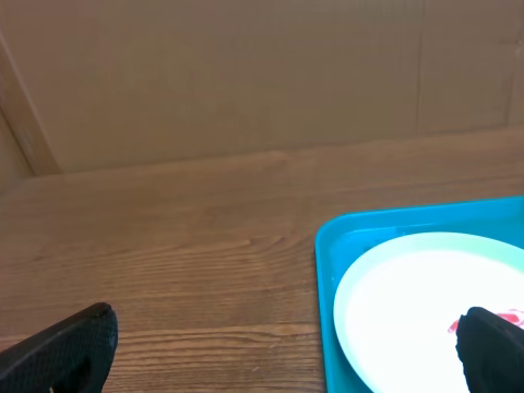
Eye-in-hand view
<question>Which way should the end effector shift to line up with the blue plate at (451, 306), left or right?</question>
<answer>Right.</answer>
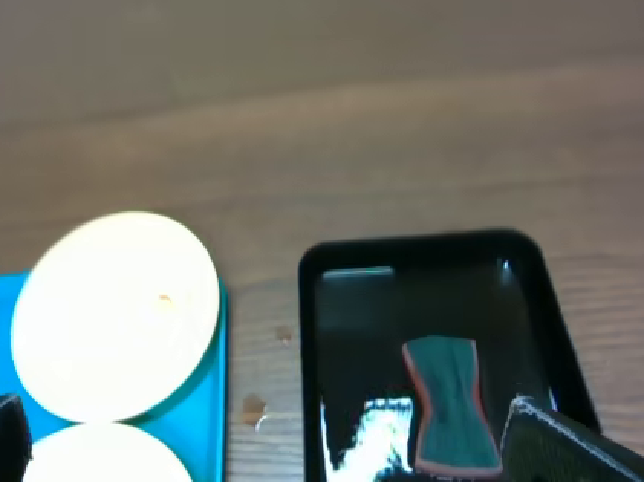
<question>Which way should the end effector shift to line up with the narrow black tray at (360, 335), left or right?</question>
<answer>Right.</answer>
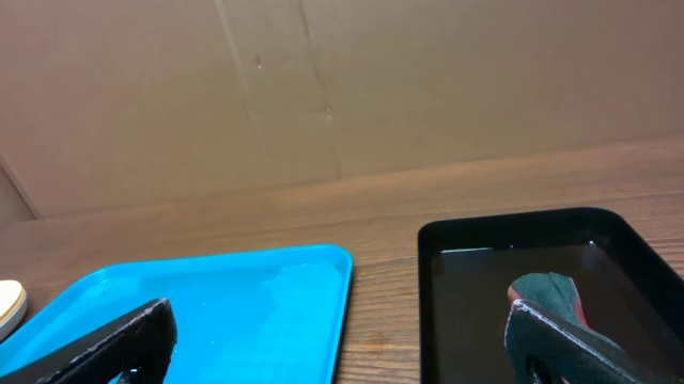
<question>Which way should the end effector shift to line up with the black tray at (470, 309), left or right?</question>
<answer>Right.</answer>
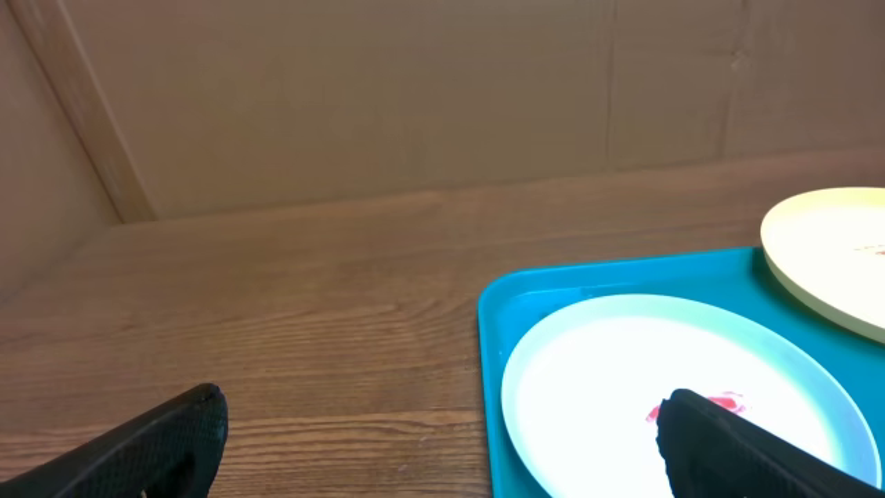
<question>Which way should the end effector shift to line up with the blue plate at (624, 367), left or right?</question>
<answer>Right.</answer>
